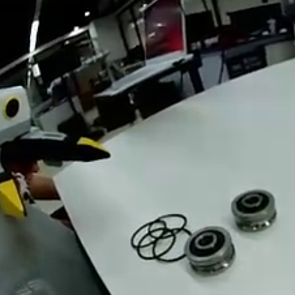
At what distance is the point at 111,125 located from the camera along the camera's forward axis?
4258 millimetres

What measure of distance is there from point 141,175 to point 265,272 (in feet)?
0.899

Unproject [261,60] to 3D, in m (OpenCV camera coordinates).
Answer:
(0.945, -0.821, 2.262)

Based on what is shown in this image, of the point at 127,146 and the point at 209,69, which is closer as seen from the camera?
the point at 127,146

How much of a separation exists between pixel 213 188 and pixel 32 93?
520.2cm

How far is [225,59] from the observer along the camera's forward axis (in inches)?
85.94

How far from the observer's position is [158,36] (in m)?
0.929

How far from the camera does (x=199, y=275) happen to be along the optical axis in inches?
8.23

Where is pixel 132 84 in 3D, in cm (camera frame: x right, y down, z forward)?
(-5.0, -17.3, 75.4)

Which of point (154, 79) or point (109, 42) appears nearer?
point (154, 79)

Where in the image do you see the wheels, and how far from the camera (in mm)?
(210,249), 204 mm

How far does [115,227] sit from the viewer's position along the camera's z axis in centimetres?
33.1

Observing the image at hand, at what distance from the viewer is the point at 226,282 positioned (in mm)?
190

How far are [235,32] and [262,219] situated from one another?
293.7cm

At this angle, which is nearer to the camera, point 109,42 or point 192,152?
point 192,152

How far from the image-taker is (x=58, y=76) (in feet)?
12.587

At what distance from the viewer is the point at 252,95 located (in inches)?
24.12

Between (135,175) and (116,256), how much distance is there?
17.6 cm
